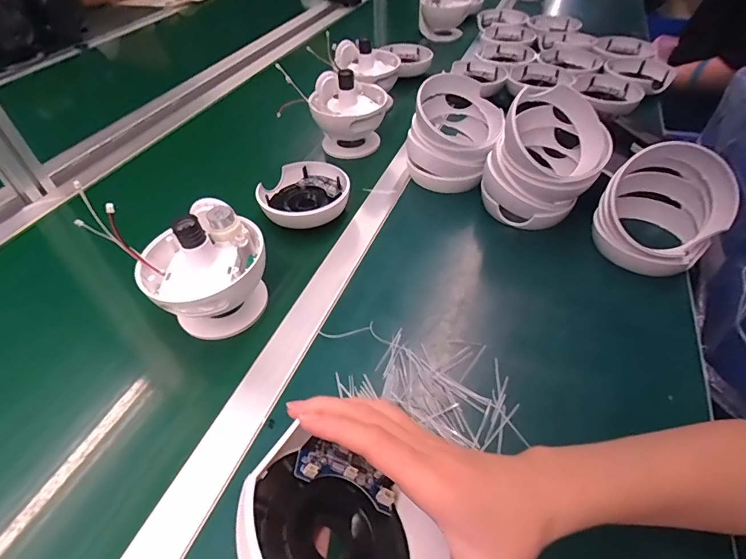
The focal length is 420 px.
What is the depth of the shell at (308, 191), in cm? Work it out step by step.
Opposite edges: (254, 195), (349, 195)
Real span ≈ 12.3 cm
Span in the image = 349 − 254 = 95 px
Depth = focal length × real span ÷ span in the image = 420 × 12.3 ÷ 95 = 54.4 cm
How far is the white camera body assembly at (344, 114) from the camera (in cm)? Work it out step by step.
Opposite edges: (348, 68), (348, 160)
Real span ≈ 14.1 cm
Span in the image = 160 − 68 = 92 px
Depth = focal length × real span ÷ span in the image = 420 × 14.1 ÷ 92 = 64.4 cm
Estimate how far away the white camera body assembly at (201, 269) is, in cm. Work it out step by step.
Opposite edges: (167, 229), (257, 320)
Real span ≈ 12.6 cm
Span in the image = √((257 − 167)² + (320 − 229)²) = 128 px
Depth = focal length × real span ÷ span in the image = 420 × 12.6 ÷ 128 = 41.3 cm
